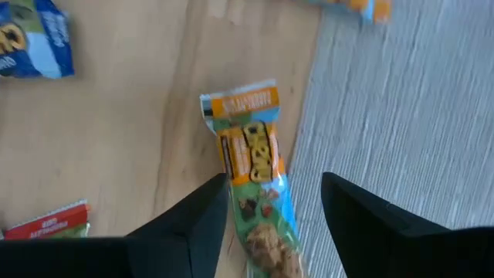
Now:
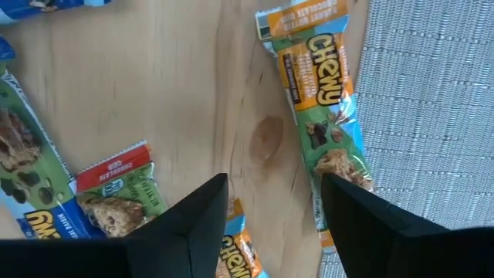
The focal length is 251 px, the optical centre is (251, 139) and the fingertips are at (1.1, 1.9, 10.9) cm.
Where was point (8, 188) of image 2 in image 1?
out of view
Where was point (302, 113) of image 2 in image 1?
[235, 188]
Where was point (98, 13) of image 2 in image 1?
[55, 83]
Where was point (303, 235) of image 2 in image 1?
out of view
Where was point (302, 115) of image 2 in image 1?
[236, 190]
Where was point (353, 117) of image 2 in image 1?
[283, 194]
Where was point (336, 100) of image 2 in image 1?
[266, 179]
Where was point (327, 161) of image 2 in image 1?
[257, 234]
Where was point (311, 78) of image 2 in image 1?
[245, 158]
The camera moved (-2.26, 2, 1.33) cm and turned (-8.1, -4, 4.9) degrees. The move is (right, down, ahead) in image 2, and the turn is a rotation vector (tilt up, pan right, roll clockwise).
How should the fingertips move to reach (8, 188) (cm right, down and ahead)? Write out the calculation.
Same point in image 1: out of view, so can't triangulate
Depth by eye ≈ 11.7 cm
Right of the camera = (x - centre x) · depth / focal length = (8 - 251) · 11.7 / 251 = -11.3 cm
Down from the camera = (y - centre y) · depth / focal length = (188 - 139) · 11.7 / 251 = 2.3 cm
Offset = (right, down, depth) - fingertips = (-11.3, 2.3, 11.7) - (1.1, 1.9, 10.9) = (-12.4, 0.4, 0.8) cm
Between the fingers? no
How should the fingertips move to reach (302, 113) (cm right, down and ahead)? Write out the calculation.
Same point in image 1: (235, 188)
Lens distortion: small
With the camera's turn undone = (235, 188) rotated by (8.1, 4, -4.9) degrees = (255, 152)
Disparity in x = 255 - 302 = -47 px
Pixels from centre = 255 - 251 = 4 px
Depth = (focal length · move right - pixels from centre · move ahead) / disparity = (251 · (-2.26) - 4 · 1.33) / (-47) = (-567.26 - 5.32) / (-47) = -572.58 / (-47) = 12.2 cm
Right of the camera = (x - centre x) · depth / focal length = (302 - 251) · 12.2 / 251 = 2.5 cm
Down from the camera = (y - centre y) · depth / focal length = (113 - 139) · 12.2 / 251 = -1.3 cm
Offset = (right, down, depth) - fingertips = (2.5, -1.3, 12.2) - (1.1, 1.9, 10.9) = (1.4, -3.2, 1.3) cm
Between the fingers? no
